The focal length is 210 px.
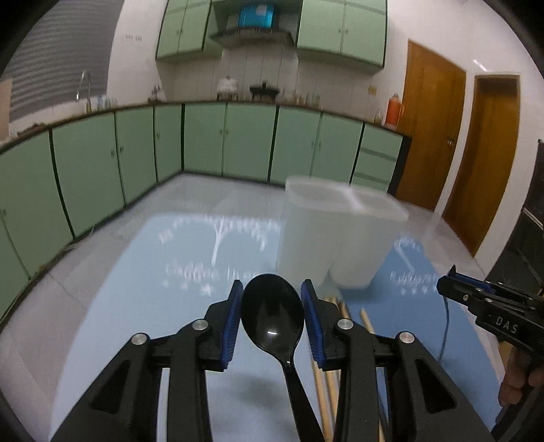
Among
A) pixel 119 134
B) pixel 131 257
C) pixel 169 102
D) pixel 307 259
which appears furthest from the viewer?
pixel 169 102

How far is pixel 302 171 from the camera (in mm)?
1792

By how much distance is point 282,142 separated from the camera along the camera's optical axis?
5.540 ft

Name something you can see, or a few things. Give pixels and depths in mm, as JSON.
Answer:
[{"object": "light blue tabletop", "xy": [143, 272], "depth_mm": 245}, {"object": "glossy black spoon", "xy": [272, 315], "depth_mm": 114}]

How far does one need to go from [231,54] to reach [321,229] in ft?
8.40

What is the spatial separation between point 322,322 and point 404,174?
8.566ft

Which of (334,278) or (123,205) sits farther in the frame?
(123,205)

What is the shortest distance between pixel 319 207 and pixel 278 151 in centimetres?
168.2

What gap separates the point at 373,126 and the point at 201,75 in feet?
6.59

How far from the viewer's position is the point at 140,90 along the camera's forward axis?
58.51 inches

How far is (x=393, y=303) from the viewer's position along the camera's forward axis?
252 millimetres

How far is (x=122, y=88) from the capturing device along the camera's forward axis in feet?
4.09

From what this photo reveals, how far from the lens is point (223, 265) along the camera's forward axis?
283mm

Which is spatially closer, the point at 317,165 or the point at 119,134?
the point at 119,134

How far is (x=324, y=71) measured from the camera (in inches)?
65.44

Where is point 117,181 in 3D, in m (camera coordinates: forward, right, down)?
(1.128, -1.076, -0.348)

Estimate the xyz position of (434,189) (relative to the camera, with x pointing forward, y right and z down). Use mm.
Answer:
(2022, 2066, -537)

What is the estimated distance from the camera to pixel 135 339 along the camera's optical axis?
6.3 centimetres
